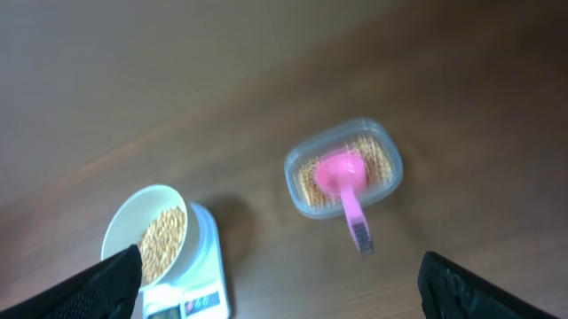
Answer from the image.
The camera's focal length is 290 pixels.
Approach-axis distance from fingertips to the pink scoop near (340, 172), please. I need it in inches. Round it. 12in
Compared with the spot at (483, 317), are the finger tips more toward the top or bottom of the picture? top
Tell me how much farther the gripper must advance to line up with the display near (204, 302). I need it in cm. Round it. 24cm
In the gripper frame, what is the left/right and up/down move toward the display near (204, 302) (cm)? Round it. left: 12cm, then down: 32cm
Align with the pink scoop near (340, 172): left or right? right
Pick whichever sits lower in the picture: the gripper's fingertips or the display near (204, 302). the display near (204, 302)
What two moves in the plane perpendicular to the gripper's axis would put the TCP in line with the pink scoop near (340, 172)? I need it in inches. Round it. right: 3in, then down: 5in
